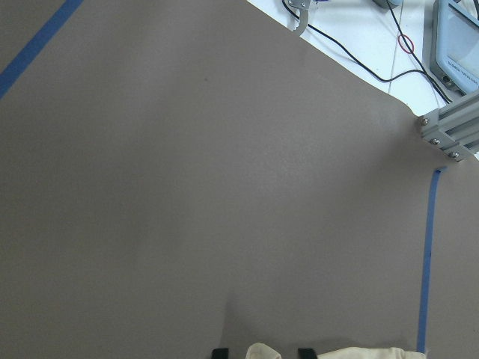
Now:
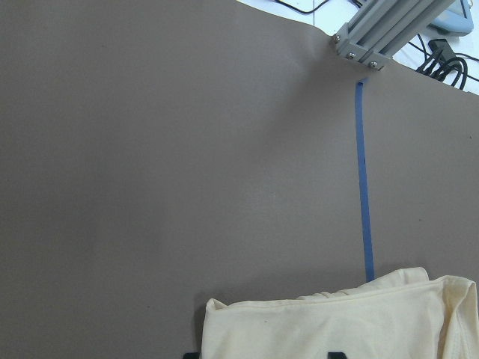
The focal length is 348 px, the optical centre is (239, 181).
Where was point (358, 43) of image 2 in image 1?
[446, 131]
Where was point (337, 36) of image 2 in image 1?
[425, 118]
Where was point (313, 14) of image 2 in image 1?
[389, 83]
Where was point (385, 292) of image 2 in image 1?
out of view
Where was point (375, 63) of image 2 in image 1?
[456, 155]
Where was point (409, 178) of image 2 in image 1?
[470, 282]
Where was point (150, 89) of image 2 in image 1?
[242, 133]
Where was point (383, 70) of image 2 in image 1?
[462, 163]
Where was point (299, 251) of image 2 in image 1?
[353, 338]
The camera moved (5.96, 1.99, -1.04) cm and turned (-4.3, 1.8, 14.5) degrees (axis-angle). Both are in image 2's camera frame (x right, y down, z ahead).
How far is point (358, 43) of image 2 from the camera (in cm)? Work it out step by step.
Same point in image 1: (446, 131)
Lens distortion: small
With the camera's turn undone = (446, 131) rotated by (4.3, -1.8, -14.5) degrees = (413, 56)
Parallax in x = 413 - 358 = 55 px
Pixels from centre = 413 - 239 = 174 px
Depth = (focal length × move right - pixels from centre × move ahead) / parallax = (348 × 5.96 - 174 × (-1.04)) / 55 = (2074.08 - (-180.96)) / 55 = 2255.04 / 55 = 41.0 cm
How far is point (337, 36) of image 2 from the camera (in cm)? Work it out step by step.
Same point in image 1: (425, 118)
Lens distortion: small
With the camera's turn undone = (425, 118) rotated by (4.3, -1.8, -14.5) degrees = (390, 48)
Parallax in x = 390 - 337 = 53 px
Pixels from centre = 390 - 239 = 151 px
Depth = (focal length × move right - pixels from centre × move ahead) / parallax = (348 × 5.96 - 151 × (-1.04)) / 53 = (2074.08 - (-157.04)) / 53 = 2231.12 / 53 = 42.1 cm
